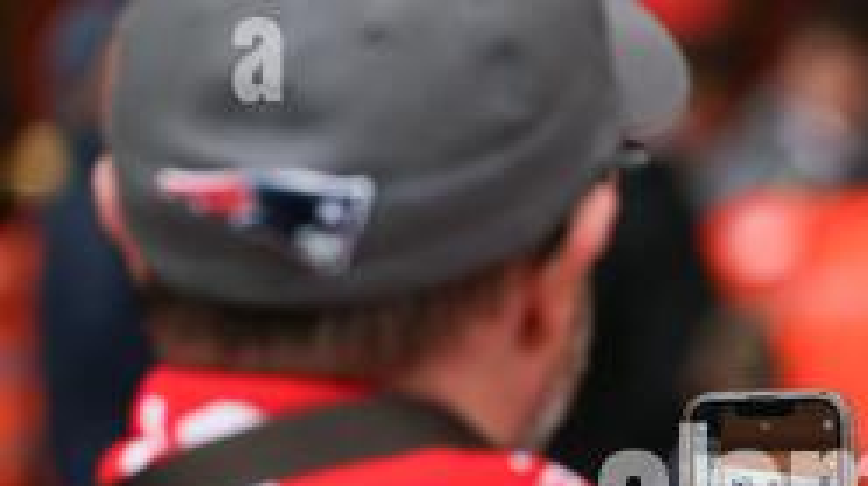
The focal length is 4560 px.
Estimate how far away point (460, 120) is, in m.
1.690
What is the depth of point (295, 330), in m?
1.711
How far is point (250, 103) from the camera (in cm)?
171.3
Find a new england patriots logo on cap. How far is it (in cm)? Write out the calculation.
Position in the image: (281, 211)
Edges: (159, 183), (365, 229)
Size in the image = sqrt((365 - 159)^2 + (229 - 183)^2) = 211 px
Actual size: about 7.8 cm
Distance = focal length * actual size / size in the image = 4560 * 7.8 / 211 = 168.6 cm
